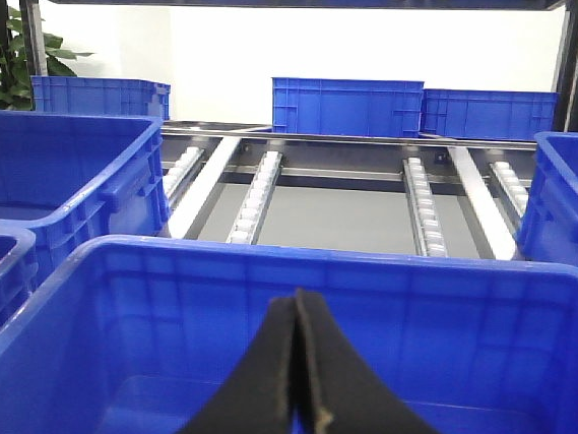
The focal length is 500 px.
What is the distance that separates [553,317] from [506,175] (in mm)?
627

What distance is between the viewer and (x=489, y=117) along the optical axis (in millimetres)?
1736

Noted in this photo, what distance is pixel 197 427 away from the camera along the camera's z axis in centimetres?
6.8

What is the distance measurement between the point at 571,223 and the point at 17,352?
20.90 inches

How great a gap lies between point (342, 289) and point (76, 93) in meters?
1.742

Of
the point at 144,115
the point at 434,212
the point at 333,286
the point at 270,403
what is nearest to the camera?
the point at 270,403

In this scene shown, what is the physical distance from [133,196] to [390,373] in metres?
0.381

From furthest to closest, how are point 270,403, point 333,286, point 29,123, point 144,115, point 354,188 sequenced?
point 144,115, point 354,188, point 29,123, point 333,286, point 270,403

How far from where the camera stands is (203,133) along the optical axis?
44.07 inches

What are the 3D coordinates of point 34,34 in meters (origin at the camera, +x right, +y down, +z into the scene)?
(-1.014, -0.727, 1.974)

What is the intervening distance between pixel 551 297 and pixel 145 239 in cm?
34.7

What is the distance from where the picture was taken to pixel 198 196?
2.784 ft

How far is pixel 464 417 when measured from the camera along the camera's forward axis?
476 millimetres

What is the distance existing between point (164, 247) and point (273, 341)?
1.180 ft

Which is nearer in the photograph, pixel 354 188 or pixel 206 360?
pixel 206 360

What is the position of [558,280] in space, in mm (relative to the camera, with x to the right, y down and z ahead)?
(217, 50, 410)

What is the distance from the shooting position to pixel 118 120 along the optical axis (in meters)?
0.741

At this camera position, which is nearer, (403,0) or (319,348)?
(319,348)

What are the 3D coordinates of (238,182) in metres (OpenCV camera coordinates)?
(-0.111, -0.076, 1.092)

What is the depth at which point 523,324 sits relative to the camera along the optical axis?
0.434 metres

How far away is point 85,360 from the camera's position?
0.437 metres

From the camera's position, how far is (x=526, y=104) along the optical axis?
1.718 metres

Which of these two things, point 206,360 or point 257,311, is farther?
point 206,360
